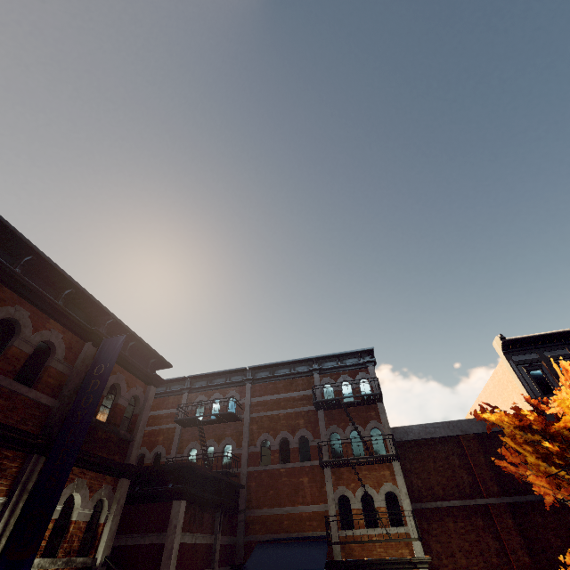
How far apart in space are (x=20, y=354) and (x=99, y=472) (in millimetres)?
3882

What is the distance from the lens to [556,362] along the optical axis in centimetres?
1661

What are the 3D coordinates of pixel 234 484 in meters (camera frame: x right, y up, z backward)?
(-2.19, -8.71, -12.42)

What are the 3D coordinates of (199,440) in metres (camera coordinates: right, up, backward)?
(-4.62, -8.35, -15.30)

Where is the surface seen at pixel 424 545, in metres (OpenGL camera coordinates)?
(6.06, -11.32, -12.38)

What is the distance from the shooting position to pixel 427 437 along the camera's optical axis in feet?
48.2

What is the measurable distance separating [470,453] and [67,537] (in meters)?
16.1

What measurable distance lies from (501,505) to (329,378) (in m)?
8.94

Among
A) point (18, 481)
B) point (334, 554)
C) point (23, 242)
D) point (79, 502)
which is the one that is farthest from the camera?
point (334, 554)

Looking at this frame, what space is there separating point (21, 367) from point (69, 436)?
1952 millimetres

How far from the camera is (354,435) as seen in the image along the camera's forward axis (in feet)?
45.2

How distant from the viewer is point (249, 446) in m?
14.5

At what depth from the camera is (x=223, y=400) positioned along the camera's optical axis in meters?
16.5

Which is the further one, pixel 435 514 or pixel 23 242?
pixel 435 514

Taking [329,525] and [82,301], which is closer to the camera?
[82,301]

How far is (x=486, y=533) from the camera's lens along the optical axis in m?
12.2

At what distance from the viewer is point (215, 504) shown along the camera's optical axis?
36.7 ft

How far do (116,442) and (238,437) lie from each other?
25.2 ft

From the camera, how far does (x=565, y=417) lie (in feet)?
25.2

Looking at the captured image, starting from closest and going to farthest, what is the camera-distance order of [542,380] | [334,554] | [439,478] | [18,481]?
[18,481], [334,554], [439,478], [542,380]

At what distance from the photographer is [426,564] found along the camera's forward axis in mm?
10188

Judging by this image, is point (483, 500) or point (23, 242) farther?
point (483, 500)

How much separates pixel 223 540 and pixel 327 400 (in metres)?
6.82
